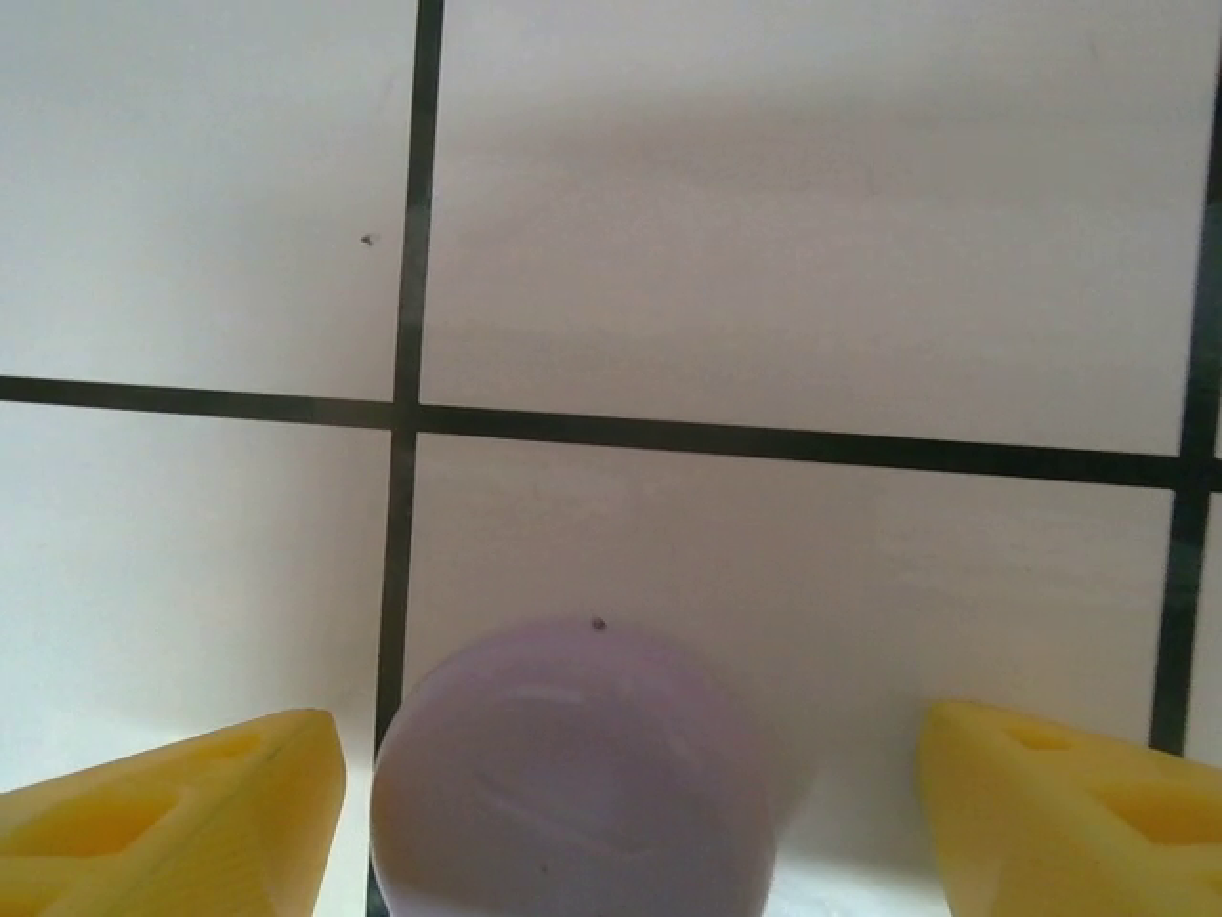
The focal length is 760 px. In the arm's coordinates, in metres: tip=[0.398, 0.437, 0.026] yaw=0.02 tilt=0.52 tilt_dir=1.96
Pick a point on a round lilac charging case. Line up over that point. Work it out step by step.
Round lilac charging case: pixel (573, 772)
Spot straight below the gripper: (627, 744)
Gap right in the image ≈ -0.005 m
Gap up in the image ≈ -0.001 m
Image right, in the arm's axes = (cos(yaw), sin(yaw)) = (cos(0.02), sin(0.02)) = (1.000, 0.020)
Image up, in the arm's axes = (-sin(yaw), cos(yaw)) = (-0.020, 1.000)
Move = gap right · image right + gap up · image up = -0.005 · (1.000, 0.020) + (-0.001) · (-0.020, 1.000) = (-0.005, -0.001) m
Goal = tip + move = (0.398, 0.437) + (-0.005, -0.001) = (0.393, 0.436) m
Distance to move = √((-0.005)² + (-0.001)²) = 0.005 m
Lined up to begin with (within 0.02 m)? 0.005 < 0.02, so yes
